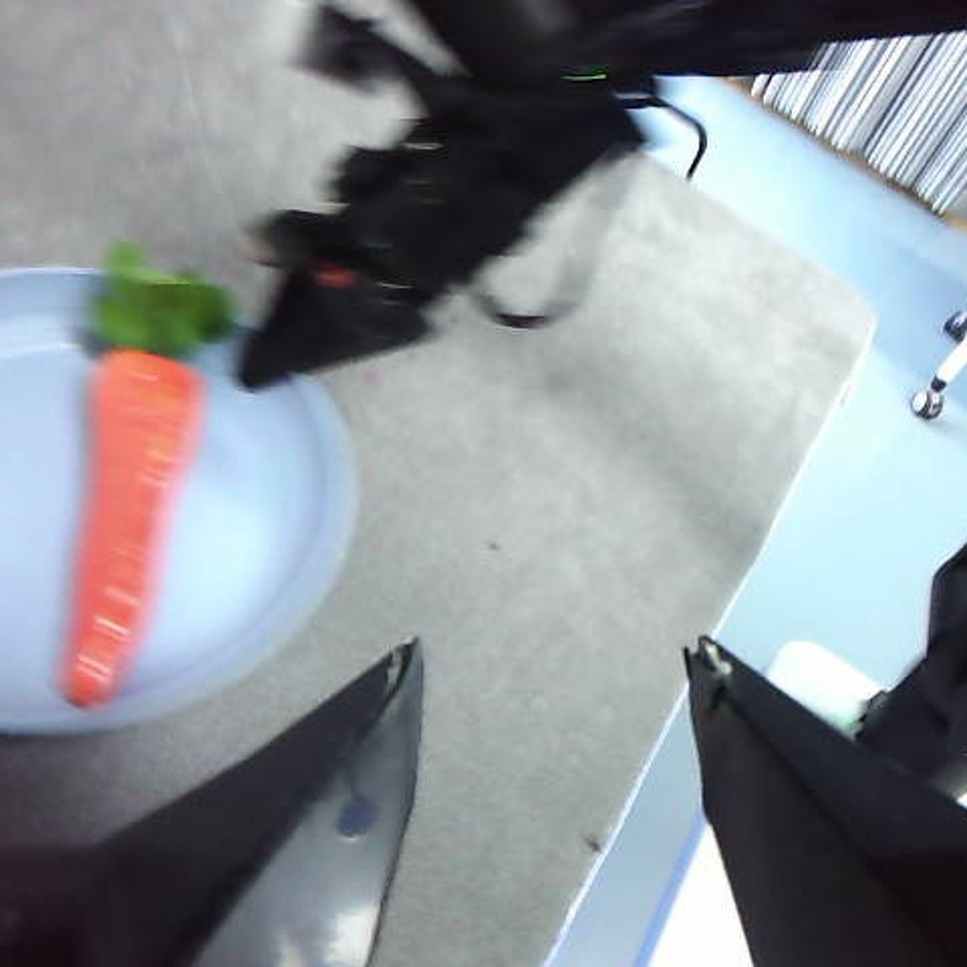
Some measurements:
The blue plate at (293, 482) is located 34.2cm from the end effector's fingertips.
The side-to-side move that centers the gripper on the orange-red carrot at (127, 504) is 18.5cm to the left.
The fingertips would come level with the orange-red carrot at (127, 504) after a forward move of 25.2cm.
